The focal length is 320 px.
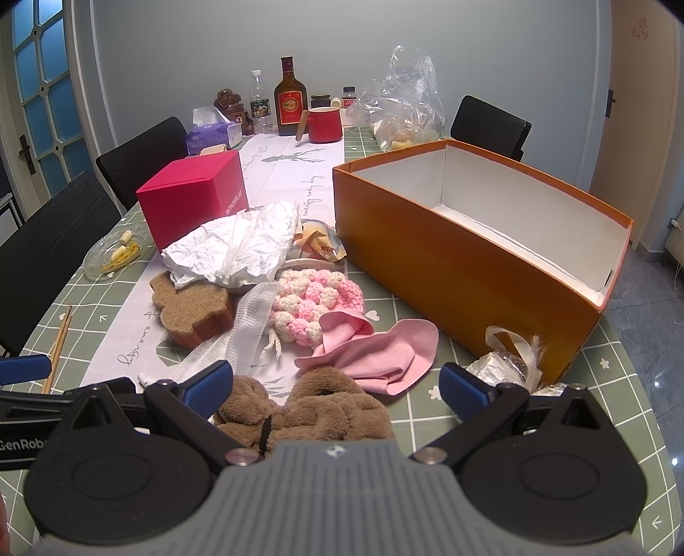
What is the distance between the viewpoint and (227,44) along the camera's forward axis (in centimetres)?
81.6

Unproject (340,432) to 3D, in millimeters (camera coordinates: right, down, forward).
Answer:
(2, 86, 179)

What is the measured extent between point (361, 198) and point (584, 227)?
279mm

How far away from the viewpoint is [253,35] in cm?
80.4

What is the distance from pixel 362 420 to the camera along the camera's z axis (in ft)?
0.611

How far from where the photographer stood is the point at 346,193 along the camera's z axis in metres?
0.334

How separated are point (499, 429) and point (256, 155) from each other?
2.734 ft

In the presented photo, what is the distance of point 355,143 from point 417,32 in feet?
1.742

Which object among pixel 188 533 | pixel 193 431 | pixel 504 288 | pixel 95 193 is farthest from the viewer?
pixel 95 193

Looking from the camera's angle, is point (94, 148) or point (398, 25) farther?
point (94, 148)

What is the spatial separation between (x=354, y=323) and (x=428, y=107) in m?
0.634

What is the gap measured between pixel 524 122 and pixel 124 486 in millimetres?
770

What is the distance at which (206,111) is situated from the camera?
819 mm

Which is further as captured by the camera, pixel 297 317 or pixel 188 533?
pixel 297 317

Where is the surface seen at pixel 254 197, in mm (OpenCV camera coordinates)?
(-152, -166, 559)

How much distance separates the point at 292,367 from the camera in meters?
0.281

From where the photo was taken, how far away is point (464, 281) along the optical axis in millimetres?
249

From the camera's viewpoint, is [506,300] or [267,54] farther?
[267,54]

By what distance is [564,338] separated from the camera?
18.2 cm

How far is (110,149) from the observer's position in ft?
3.354

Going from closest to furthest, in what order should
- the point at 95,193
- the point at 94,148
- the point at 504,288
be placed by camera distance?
the point at 504,288
the point at 95,193
the point at 94,148

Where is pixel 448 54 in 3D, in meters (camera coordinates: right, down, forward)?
(0.385, -0.813, 0.845)

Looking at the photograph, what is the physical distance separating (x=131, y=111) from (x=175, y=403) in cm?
137.3
